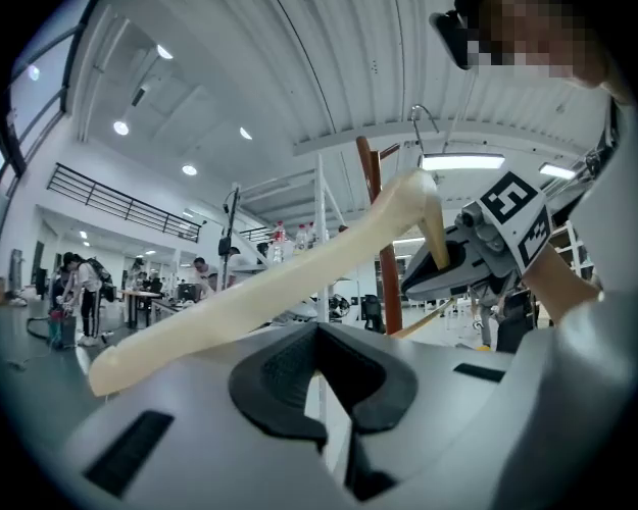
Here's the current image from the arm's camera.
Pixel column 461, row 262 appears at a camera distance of 13.8cm.
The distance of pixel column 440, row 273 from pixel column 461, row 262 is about 2.9cm.
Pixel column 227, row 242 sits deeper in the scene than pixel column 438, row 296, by 68.3cm.
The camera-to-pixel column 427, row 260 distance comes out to 15.9cm.
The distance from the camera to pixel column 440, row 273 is 14.7cm.
